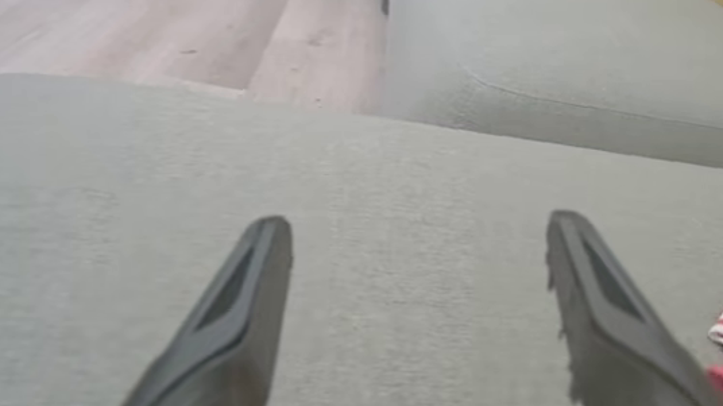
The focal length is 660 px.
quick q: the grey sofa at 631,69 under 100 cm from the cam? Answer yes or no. yes
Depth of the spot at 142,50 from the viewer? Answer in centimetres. 137.9 cm
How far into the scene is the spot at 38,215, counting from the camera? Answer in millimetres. 312 mm
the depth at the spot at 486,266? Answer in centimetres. 31.2 cm
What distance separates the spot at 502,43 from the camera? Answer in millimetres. 709 mm
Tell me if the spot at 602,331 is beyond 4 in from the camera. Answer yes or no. no
